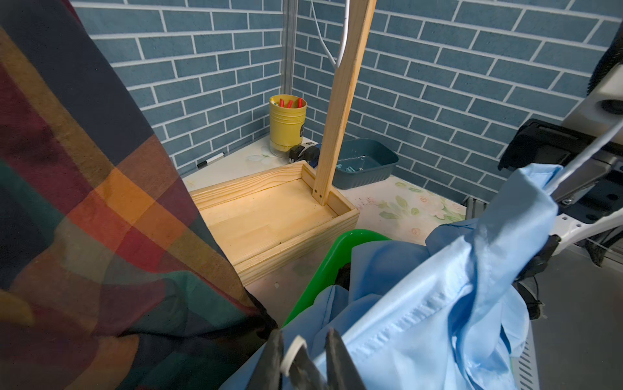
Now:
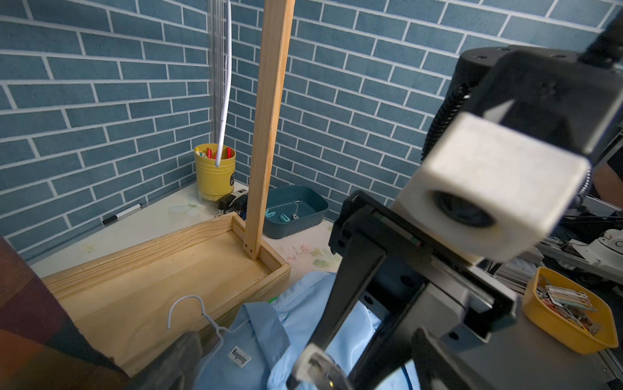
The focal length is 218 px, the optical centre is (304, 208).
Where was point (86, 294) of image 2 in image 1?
hidden
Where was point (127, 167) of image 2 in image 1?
[214, 117]
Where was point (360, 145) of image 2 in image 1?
[444, 89]
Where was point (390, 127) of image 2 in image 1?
[488, 62]
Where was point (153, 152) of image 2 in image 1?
[234, 104]
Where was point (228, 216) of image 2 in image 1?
[299, 163]
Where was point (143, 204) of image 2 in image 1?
[226, 153]
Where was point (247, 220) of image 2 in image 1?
[319, 166]
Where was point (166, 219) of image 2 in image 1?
[245, 165]
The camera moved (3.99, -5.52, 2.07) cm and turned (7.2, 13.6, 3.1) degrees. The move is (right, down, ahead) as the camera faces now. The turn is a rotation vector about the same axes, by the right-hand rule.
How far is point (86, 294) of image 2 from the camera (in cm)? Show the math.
In image 1: hidden, so can't triangulate
Depth by eye ≈ 40.0 cm
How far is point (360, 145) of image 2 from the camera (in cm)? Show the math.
In image 1: (444, 89)
Lens distortion: small, but non-square pixels can throw off triangulation
Depth by eye ≈ 68.7 cm
